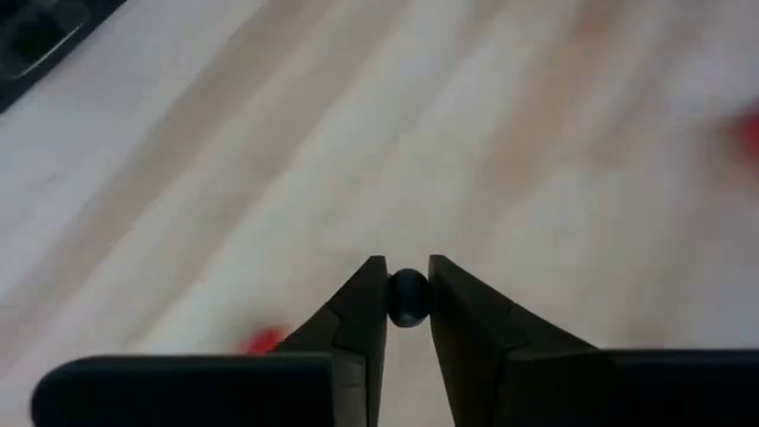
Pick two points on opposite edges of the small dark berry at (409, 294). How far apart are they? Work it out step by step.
Real size ≈ 1.5 cm
Edge pixels: (407, 328), (412, 270)
Apparent size = √((412 - 407)² + (328 - 270)²) = 58 px
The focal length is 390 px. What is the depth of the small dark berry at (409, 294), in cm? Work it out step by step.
Depth = focal length × real size / apparent size = 390 × 1.5 / 58 = 10.1 cm
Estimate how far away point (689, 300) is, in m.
0.25
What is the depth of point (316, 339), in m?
0.06
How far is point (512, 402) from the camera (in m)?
0.06
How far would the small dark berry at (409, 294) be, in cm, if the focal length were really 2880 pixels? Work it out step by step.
Depth = focal length × real size / apparent size = 2880 × 1.5 / 58 = 74.5 cm
